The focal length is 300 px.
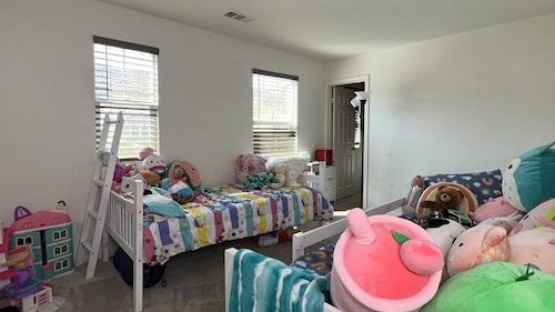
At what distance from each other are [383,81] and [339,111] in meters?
1.03

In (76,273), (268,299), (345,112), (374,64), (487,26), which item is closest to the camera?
(268,299)

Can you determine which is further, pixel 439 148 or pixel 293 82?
pixel 293 82

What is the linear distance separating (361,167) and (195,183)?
3541 millimetres

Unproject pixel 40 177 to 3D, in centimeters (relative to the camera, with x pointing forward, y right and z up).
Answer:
(248, -188, -16)

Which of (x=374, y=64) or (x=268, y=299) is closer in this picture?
(x=268, y=299)

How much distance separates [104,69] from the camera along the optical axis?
2.72m

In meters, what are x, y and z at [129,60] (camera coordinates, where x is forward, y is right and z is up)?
(2.86, -1.39, 0.90)

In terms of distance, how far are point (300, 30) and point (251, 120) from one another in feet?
4.01

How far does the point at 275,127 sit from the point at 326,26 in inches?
60.3

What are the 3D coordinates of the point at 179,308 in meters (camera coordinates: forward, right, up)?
(2.07, -0.65, -1.00)

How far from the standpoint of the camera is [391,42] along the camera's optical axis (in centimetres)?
364

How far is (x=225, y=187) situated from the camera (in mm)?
3428

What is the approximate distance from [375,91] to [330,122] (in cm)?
92

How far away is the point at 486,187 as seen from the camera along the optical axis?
8.09ft

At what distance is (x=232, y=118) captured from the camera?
11.9 feet

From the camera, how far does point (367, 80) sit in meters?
4.18

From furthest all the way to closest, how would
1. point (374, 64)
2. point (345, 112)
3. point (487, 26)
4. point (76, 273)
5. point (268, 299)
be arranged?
point (345, 112) → point (374, 64) → point (487, 26) → point (76, 273) → point (268, 299)

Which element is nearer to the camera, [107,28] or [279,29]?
[107,28]

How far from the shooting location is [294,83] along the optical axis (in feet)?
14.2

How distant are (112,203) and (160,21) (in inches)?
70.7

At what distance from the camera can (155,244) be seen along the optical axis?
2.15 meters

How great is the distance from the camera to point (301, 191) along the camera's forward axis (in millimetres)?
3147
